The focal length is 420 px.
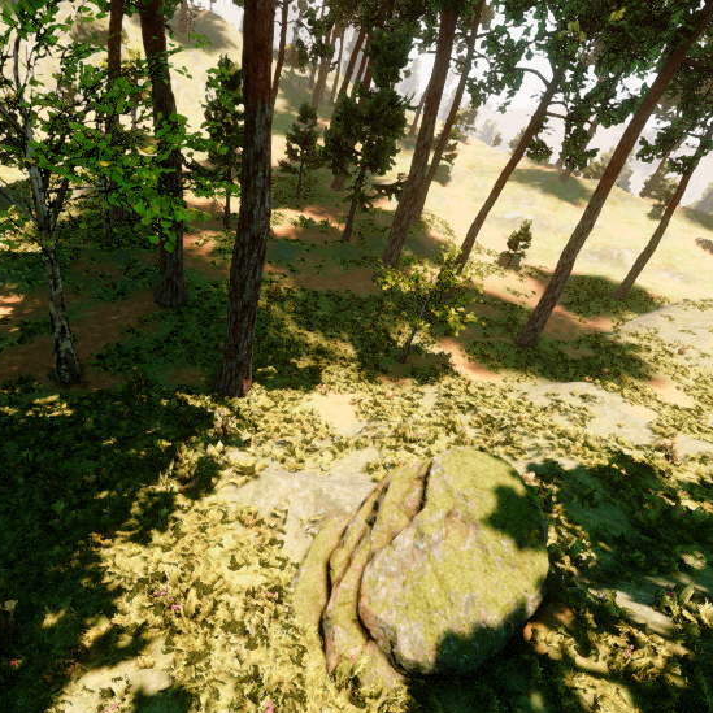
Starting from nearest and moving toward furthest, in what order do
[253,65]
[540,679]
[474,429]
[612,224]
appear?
1. [540,679]
2. [253,65]
3. [474,429]
4. [612,224]

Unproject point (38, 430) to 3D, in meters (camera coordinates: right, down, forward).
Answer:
(-8.22, 1.92, 10.31)

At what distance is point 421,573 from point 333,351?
12.8 meters

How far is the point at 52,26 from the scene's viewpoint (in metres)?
8.41

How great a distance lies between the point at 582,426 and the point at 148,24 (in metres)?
19.0

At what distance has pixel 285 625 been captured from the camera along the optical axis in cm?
612

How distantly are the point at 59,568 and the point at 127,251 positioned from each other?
1729cm

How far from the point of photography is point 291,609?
635 centimetres

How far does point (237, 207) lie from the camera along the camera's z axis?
30675 millimetres

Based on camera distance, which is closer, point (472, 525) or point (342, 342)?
point (472, 525)

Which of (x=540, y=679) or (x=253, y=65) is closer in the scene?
(x=540, y=679)

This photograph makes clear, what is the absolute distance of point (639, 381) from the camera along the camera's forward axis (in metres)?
20.1

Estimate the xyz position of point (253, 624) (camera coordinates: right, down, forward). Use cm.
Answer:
(-154, 400, 598)

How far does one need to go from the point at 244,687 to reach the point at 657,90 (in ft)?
78.0

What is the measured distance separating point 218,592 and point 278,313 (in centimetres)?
1462

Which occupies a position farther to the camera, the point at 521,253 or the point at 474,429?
the point at 521,253

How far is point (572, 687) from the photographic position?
506 centimetres

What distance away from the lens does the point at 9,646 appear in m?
5.57

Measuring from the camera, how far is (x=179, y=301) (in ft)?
59.4

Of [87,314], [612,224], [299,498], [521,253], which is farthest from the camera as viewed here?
[612,224]

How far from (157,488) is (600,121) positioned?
23.7m

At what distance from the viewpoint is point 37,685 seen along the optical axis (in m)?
5.22

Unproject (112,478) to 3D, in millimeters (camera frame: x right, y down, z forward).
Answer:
(-5434, 2723, 8898)
